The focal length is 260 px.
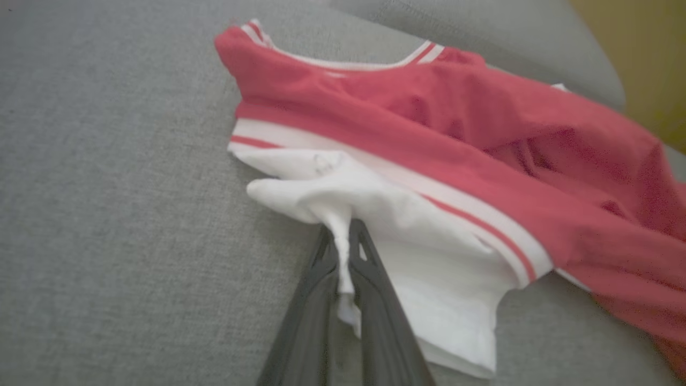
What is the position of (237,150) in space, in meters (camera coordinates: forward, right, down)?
(0.113, -0.046, -0.023)

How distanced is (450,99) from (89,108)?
16.5cm

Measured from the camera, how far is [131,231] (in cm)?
9.2

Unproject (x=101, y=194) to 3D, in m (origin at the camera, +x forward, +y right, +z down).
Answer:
(0.096, -0.091, -0.003)

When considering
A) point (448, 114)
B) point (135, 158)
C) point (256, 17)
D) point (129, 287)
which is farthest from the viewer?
point (256, 17)

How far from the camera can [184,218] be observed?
98 millimetres

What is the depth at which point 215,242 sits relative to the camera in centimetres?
9.7

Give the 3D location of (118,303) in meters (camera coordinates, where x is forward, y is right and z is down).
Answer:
(0.082, -0.073, 0.033)

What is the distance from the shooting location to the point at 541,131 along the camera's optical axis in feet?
0.388

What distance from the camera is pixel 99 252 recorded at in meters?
0.087

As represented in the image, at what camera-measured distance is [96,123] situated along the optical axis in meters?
0.108

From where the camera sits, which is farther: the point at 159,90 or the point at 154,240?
the point at 159,90

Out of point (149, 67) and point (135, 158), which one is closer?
point (135, 158)

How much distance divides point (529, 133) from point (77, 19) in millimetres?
248

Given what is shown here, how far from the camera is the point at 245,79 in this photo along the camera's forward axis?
112mm

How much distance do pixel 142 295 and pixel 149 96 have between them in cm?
9.2

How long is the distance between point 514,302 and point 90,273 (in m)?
0.166

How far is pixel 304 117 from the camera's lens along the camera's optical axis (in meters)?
0.113

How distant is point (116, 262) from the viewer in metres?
0.087

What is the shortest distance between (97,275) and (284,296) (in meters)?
0.063

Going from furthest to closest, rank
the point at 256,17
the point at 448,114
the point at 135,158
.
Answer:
the point at 256,17 > the point at 448,114 > the point at 135,158

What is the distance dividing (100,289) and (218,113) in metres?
0.085
